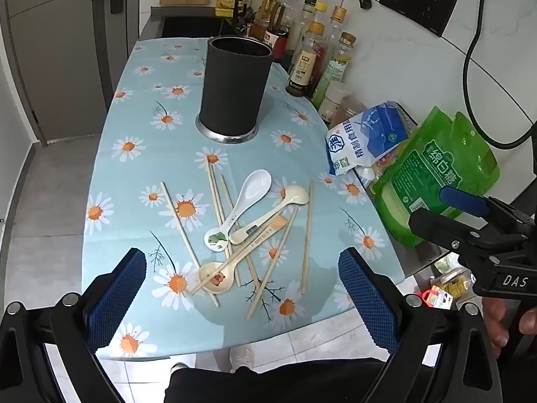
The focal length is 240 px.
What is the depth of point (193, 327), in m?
0.231
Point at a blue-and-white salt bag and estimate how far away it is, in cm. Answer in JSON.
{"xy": [367, 142], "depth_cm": 40.4}
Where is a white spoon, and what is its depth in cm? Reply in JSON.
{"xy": [243, 204], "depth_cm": 34.0}
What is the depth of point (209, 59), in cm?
32.7
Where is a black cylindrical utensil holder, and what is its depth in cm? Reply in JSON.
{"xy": [234, 88], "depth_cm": 34.2}
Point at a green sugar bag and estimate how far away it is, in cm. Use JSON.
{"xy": [432, 173], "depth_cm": 28.7}
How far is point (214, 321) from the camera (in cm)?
23.9
